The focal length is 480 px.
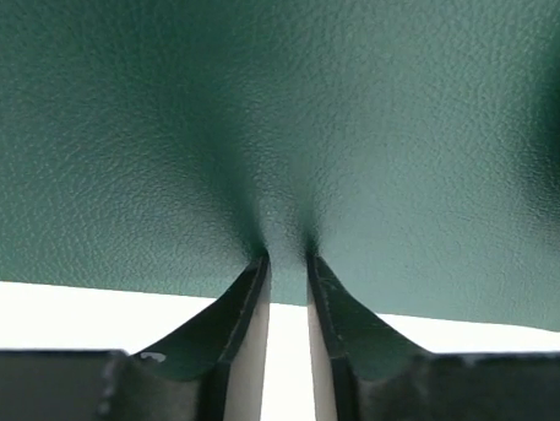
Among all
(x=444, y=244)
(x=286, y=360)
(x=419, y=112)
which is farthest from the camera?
(x=286, y=360)

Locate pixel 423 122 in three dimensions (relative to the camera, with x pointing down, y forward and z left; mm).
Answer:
(-20, 106, -32)

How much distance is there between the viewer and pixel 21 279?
0.14 meters

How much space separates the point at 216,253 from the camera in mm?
137

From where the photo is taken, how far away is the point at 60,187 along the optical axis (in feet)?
0.35

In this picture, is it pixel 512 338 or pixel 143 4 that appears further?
pixel 512 338

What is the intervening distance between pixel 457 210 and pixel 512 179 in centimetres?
1.6

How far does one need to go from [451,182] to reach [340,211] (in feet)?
0.10

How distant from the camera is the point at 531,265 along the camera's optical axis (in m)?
0.16

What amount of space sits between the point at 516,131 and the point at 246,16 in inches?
2.69

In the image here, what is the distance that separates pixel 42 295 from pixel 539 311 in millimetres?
184

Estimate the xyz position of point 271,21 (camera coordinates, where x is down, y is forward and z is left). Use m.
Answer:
(-0.033, 0.085, 0.001)

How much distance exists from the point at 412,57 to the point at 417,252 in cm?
7.0

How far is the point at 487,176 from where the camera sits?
12.1 centimetres

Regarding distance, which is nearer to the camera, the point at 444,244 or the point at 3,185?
the point at 3,185

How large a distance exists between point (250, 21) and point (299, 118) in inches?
0.95

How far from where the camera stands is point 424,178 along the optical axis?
0.12m

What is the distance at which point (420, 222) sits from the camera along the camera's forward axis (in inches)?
5.29

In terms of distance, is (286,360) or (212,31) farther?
(286,360)

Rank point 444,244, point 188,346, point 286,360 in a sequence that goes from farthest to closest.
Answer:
point 286,360, point 444,244, point 188,346

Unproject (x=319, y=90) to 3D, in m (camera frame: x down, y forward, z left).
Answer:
(-0.024, 0.097, -0.008)

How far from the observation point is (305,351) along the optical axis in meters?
0.20

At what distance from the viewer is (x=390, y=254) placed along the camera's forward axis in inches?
5.71
